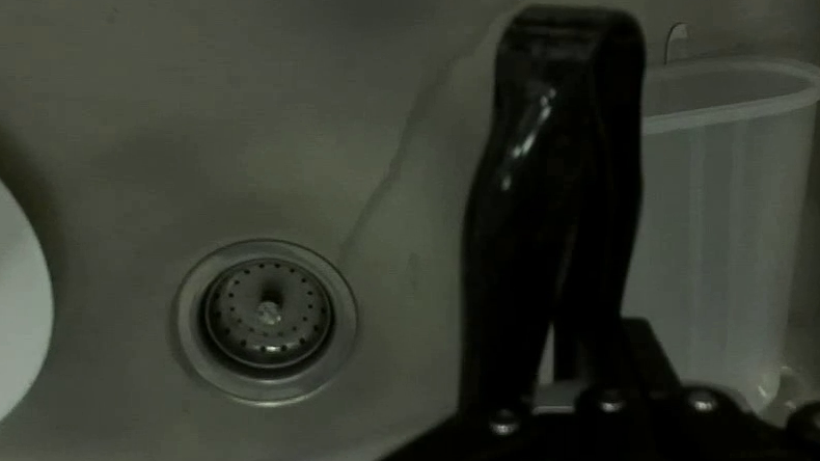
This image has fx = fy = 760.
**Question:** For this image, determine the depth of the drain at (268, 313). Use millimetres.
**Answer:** 492 mm from the camera.

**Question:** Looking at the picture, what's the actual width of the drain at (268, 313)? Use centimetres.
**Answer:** About 11.0 cm, judging by the image.

